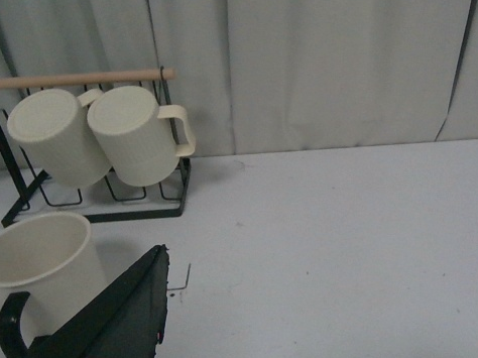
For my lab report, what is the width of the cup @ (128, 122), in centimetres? About 10.0 cm, judging by the image.
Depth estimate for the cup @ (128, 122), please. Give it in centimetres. Roughly 42.6 cm.
